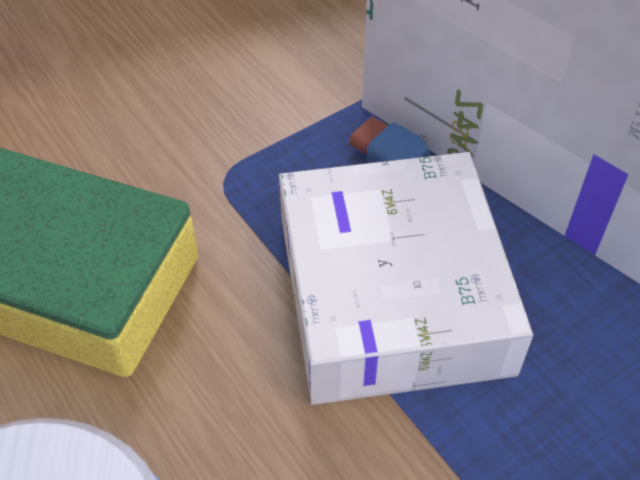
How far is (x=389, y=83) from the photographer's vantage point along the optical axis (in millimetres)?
345

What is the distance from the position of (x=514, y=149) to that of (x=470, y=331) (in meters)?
0.081

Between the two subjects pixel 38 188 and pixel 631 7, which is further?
pixel 38 188

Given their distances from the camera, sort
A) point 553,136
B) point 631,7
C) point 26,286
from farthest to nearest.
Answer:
point 553,136 > point 26,286 > point 631,7

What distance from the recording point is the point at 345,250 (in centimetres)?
28.9

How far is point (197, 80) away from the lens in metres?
0.381

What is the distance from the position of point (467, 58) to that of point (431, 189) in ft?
0.156

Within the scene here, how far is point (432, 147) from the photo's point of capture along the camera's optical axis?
35.1 centimetres

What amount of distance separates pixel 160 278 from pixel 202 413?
4.7 cm

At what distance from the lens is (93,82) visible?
38.0cm

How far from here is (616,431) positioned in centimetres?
27.9

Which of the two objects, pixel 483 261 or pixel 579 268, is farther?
pixel 579 268

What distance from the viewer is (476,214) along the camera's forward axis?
29.8cm

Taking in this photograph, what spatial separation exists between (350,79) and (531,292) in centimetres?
12.8

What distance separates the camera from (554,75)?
282 millimetres

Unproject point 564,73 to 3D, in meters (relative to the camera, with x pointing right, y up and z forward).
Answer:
(0.078, 0.053, 0.279)

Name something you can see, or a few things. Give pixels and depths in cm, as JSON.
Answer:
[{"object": "box", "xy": [399, 278], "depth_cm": 28.2}]

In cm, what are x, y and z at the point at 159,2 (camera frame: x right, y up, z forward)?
(-7.6, 11.2, 41.3)
